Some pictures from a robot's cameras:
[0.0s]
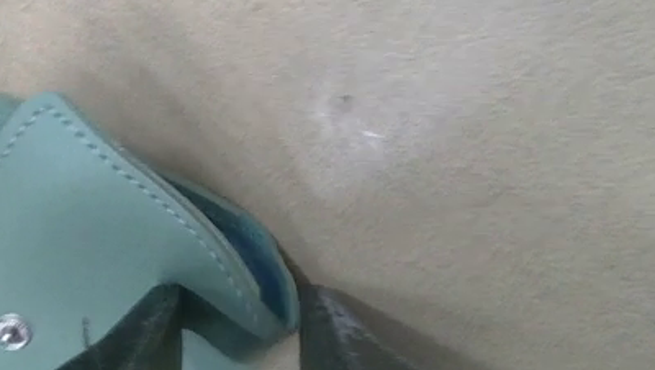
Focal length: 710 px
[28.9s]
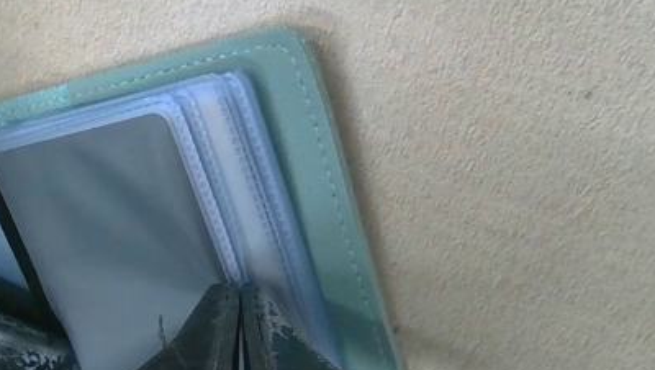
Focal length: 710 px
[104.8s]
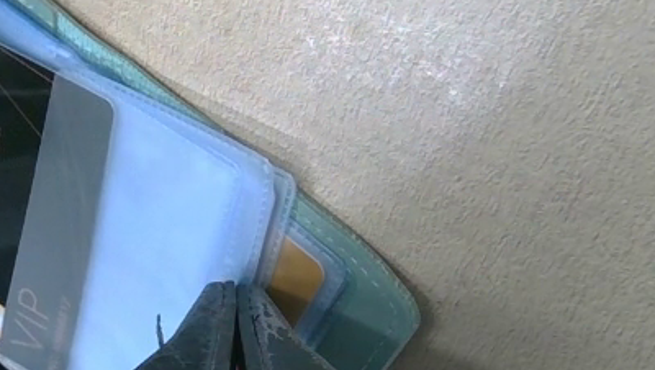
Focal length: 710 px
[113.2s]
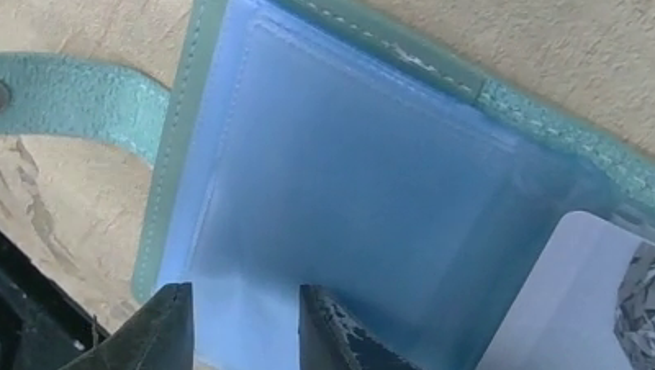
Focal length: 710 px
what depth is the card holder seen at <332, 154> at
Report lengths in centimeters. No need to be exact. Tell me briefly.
Roughly 14 centimetres.
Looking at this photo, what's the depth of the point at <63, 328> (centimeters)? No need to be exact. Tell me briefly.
22 centimetres, roughly.
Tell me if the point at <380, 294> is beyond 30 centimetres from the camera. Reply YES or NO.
NO
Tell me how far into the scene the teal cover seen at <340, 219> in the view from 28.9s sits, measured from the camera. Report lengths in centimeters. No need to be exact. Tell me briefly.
It's roughly 15 centimetres from the lens.
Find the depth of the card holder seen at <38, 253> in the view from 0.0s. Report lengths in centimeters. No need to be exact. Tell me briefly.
That's 14 centimetres.
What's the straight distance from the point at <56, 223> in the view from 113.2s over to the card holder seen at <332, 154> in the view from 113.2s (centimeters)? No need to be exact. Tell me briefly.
It's about 11 centimetres.
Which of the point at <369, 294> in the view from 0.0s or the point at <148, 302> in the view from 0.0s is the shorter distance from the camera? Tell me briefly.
The point at <148, 302> in the view from 0.0s is nearer the lens.
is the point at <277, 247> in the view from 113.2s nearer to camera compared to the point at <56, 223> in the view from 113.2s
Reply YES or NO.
YES
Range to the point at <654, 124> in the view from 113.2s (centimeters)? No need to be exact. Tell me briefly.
It's 11 centimetres away.
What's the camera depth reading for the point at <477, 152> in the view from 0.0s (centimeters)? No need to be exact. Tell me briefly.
It's about 13 centimetres away.
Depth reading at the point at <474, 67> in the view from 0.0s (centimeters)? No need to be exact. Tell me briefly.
That's 13 centimetres.
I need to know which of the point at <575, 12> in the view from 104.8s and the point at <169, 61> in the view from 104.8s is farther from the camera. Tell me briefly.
Looks like the point at <169, 61> in the view from 104.8s.
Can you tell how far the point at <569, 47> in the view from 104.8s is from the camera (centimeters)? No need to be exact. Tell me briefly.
Around 11 centimetres.
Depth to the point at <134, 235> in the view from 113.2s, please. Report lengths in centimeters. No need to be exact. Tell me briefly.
It's roughly 19 centimetres from the lens.
